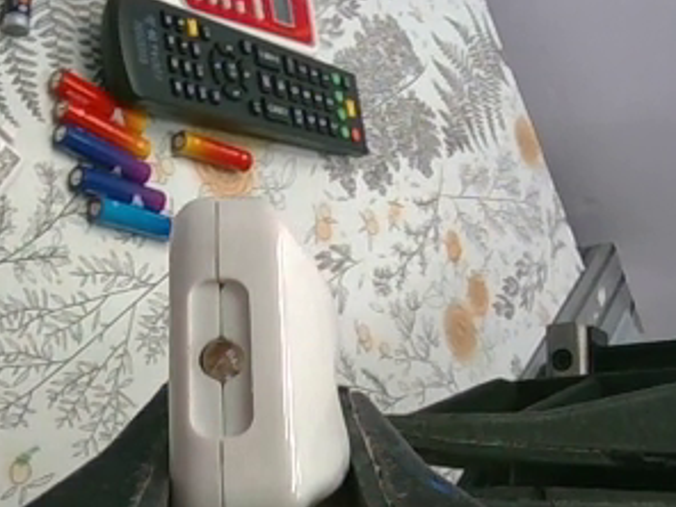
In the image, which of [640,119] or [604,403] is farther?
[640,119]

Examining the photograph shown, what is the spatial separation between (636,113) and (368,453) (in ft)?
2.274

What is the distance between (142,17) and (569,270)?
18.71 inches

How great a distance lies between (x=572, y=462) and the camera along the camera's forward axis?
0.557 ft

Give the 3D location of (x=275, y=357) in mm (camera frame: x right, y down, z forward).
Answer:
(-7, 12, 102)

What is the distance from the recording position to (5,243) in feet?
1.026

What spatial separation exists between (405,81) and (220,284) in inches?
19.31

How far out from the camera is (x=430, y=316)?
54.2 centimetres

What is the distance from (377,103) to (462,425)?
0.398 metres

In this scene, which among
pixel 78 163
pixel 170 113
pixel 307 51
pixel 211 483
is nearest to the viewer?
pixel 211 483

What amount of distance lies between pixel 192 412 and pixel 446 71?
555 millimetres

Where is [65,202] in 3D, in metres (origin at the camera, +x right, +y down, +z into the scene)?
(-0.105, -0.020, 0.338)

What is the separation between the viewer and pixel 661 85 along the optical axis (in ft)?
2.398

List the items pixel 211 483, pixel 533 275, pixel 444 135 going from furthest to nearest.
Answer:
1. pixel 533 275
2. pixel 444 135
3. pixel 211 483

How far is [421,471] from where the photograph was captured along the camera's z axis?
10.4cm

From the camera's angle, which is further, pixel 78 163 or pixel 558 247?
pixel 558 247

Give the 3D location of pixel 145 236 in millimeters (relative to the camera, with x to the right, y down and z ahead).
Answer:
(-80, -7, 368)

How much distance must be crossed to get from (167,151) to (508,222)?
336mm

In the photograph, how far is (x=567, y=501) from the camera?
0.167m

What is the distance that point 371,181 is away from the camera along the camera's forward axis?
52.0 cm

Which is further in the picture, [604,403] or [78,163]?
[78,163]

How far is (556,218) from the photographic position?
73.8 centimetres

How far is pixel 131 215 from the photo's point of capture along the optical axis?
35.2 centimetres
